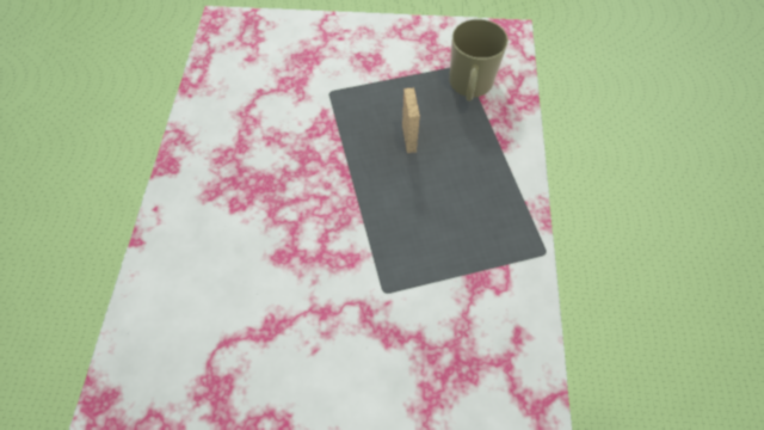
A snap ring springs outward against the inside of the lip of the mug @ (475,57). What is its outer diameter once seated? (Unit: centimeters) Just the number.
7.8

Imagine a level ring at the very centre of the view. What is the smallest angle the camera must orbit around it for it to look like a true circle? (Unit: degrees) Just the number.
29

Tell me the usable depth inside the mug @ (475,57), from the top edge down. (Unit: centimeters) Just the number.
8.5

